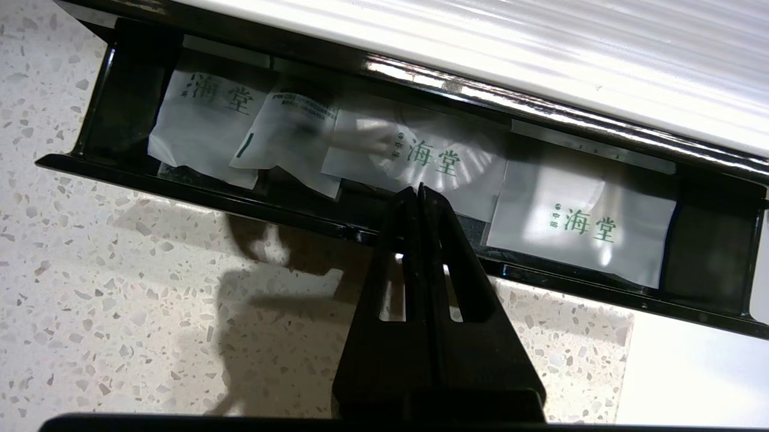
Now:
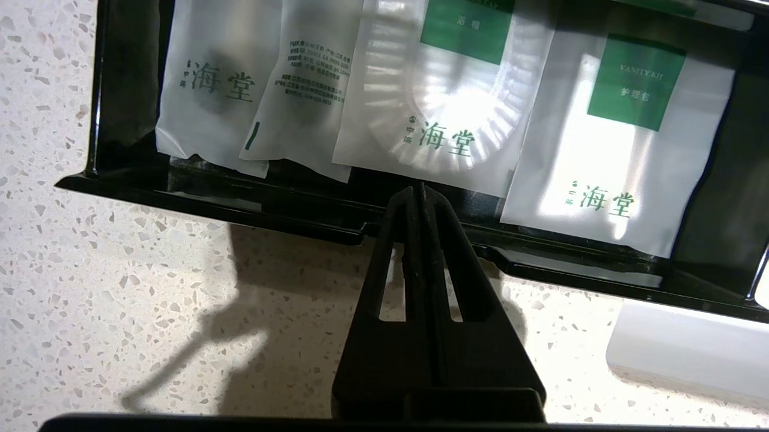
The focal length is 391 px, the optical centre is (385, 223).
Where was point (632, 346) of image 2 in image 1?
out of view
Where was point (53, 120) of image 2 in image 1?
[8, 276]
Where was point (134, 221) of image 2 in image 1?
[74, 385]
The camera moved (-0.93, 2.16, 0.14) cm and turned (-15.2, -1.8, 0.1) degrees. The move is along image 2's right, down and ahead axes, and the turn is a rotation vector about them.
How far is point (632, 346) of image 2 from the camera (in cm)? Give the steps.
Match in image 1: out of view, so can't triangulate
Depth ≈ 18.3 cm
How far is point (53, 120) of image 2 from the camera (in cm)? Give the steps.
Match in image 1: (8, 276)
Lens distortion: small
Corrected for the turn = (8, 276) rotated by (15.2, 1.8, -0.1) degrees = (31, 172)
Shift in y = 172 − 120 = 52 px
Pixels from centre = 172 − 223 = -51 px
Depth = (focal length × move down − pixels from centre × move ahead) ÷ shift = (391 × 2.16 − (-51) × 0.14) ÷ 52 = (844.56 − (-7.14)) ÷ 52 = 851.7 ÷ 52 = 16.4 cm
